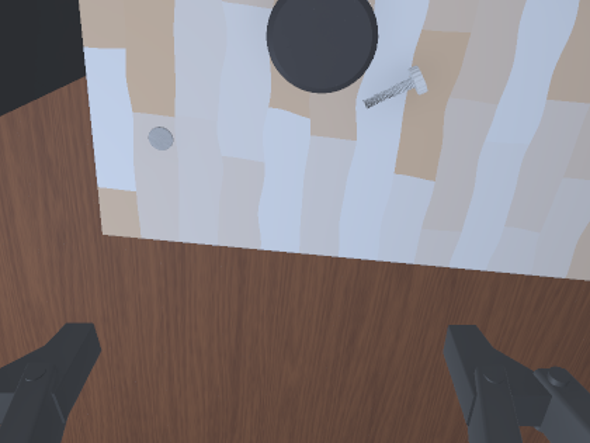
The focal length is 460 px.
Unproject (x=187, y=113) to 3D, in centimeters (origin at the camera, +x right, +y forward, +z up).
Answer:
(-9.7, 40.9, 9.8)

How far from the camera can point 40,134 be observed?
3.741 ft

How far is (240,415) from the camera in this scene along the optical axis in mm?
1623

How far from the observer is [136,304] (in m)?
1.399

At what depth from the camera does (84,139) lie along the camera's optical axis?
1143mm

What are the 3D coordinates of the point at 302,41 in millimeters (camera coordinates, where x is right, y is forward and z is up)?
(5, 260, 105)

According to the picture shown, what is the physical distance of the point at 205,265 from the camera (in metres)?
1.319

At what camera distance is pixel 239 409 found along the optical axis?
1609 millimetres

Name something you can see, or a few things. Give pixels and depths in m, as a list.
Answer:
- coin (160, 138): 0.420 m
- can (322, 34): 0.257 m
- bolt (401, 87): 0.375 m

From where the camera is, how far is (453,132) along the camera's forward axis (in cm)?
40.8

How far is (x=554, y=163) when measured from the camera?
41.9 centimetres

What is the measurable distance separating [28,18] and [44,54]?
0.076 m

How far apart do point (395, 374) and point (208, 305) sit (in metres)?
0.633
